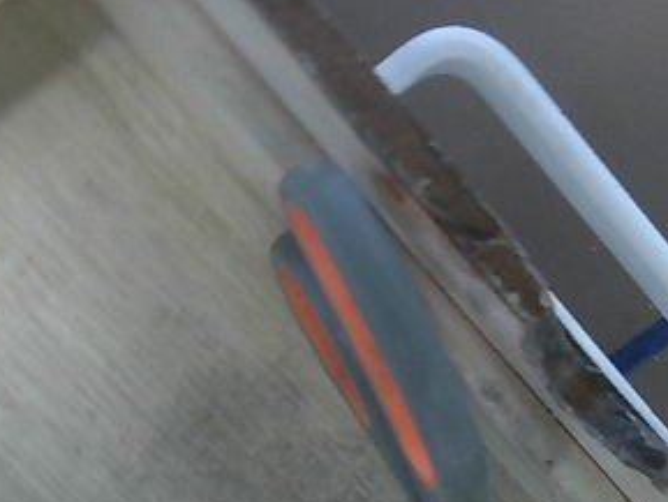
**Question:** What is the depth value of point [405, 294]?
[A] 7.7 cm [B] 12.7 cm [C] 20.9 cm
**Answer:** [C]

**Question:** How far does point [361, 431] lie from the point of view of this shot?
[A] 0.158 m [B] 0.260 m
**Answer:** [B]

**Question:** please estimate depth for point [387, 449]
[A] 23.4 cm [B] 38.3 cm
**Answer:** [A]

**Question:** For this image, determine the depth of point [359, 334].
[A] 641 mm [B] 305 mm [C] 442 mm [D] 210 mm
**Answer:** [D]

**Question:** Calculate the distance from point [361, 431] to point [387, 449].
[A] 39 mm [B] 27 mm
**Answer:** [B]

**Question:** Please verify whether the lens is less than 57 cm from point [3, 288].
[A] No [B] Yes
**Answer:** [B]

